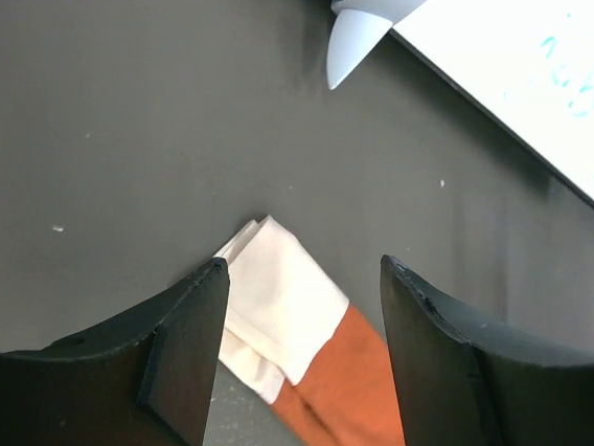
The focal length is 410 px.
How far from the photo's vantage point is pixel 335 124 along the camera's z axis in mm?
288

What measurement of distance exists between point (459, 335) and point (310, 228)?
0.192 m

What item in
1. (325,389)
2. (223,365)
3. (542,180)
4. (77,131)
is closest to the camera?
(77,131)

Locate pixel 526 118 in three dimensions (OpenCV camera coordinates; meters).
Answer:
(0.184, -0.083, 0.321)

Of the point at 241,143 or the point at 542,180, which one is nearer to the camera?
the point at 241,143

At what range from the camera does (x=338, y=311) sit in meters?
0.258

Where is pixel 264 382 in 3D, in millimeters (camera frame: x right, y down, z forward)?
(-19, 94, 241)

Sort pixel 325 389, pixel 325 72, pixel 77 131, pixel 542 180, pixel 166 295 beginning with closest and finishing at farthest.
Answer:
pixel 166 295, pixel 77 131, pixel 325 389, pixel 325 72, pixel 542 180

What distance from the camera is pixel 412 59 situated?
0.334 m

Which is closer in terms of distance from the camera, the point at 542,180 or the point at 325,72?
the point at 325,72

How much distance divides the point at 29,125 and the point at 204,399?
0.534 feet

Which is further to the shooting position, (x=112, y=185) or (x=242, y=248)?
(x=242, y=248)

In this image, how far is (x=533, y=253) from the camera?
1.285 feet

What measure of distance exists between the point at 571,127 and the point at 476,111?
0.256ft

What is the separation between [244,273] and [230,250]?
0.016 meters

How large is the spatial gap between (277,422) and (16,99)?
8.71 inches

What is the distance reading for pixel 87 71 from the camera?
0.211 m

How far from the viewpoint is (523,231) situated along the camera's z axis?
1.272 ft

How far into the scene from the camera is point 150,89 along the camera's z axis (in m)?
0.226

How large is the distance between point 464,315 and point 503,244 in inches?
12.49

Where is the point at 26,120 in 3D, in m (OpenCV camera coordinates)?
(-0.131, -0.049, 0.196)

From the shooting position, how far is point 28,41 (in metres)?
0.199

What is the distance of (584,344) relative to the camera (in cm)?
41.8
